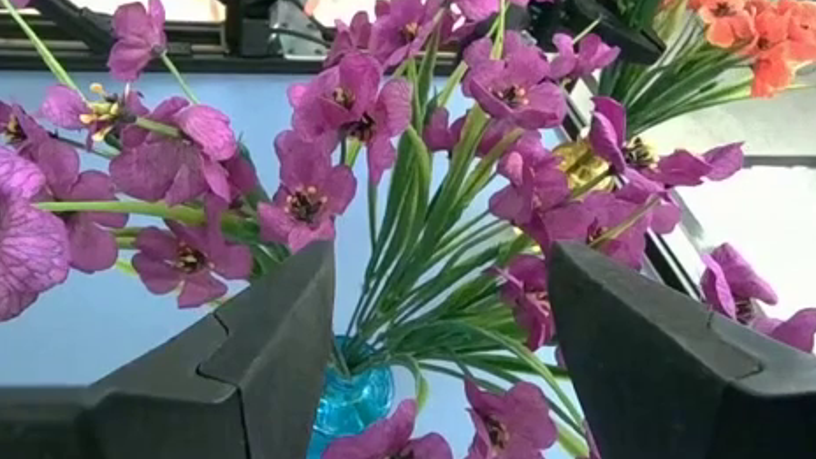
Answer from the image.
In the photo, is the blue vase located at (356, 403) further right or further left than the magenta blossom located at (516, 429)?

Left.

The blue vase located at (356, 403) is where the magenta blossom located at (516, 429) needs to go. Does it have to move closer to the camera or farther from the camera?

Farther.

